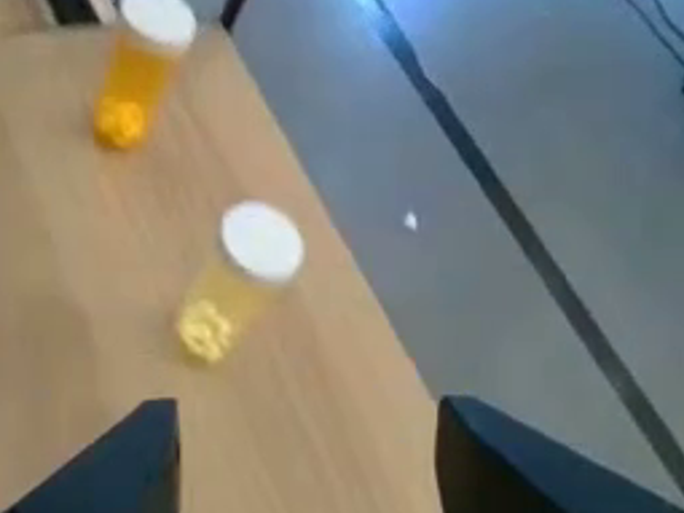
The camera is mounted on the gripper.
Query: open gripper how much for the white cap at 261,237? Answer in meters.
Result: 0.027 meters
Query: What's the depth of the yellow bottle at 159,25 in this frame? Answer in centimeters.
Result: 29.8 centimeters
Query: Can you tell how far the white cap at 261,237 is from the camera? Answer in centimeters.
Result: 25.9 centimeters
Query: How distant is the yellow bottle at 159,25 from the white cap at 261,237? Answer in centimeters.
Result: 9.1 centimeters
